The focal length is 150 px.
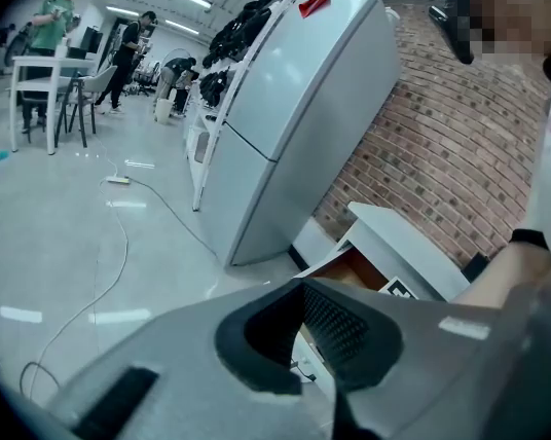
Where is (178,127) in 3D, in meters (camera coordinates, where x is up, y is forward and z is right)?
(1.559, 2.275, -1.748)

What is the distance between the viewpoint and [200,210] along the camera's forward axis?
1094 millimetres

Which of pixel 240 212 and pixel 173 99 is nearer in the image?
pixel 240 212

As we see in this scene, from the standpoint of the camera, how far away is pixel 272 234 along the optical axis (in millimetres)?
929

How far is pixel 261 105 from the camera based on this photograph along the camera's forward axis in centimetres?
55.8

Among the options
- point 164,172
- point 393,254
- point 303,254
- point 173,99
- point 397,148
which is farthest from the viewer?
point 173,99

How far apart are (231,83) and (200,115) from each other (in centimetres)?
72.2

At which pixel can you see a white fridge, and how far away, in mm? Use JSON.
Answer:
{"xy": [294, 117], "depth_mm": 467}

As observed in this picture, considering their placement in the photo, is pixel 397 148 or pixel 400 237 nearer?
pixel 400 237

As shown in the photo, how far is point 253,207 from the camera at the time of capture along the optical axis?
0.68m

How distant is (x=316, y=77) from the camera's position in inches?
14.96

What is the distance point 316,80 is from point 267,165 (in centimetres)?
34.7

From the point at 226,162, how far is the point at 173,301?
71.9 cm

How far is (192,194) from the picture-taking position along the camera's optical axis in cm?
123.2

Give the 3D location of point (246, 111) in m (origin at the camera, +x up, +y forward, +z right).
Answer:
(0.513, 0.642, -0.154)

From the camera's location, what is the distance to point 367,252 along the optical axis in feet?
1.11

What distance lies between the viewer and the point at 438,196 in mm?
521

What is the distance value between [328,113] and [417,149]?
560 millimetres
